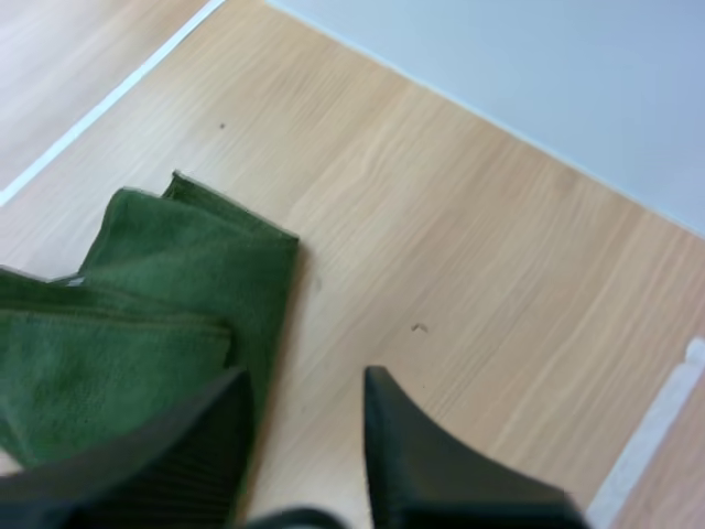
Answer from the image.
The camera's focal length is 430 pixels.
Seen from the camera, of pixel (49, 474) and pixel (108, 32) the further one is pixel (108, 32).
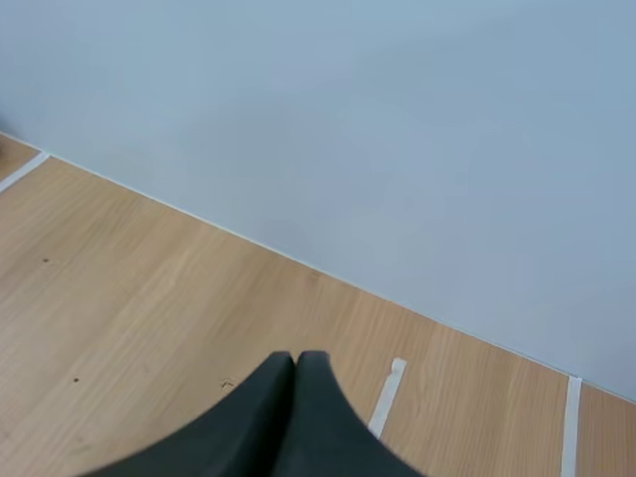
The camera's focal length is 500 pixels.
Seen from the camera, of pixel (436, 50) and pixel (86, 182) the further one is pixel (86, 182).
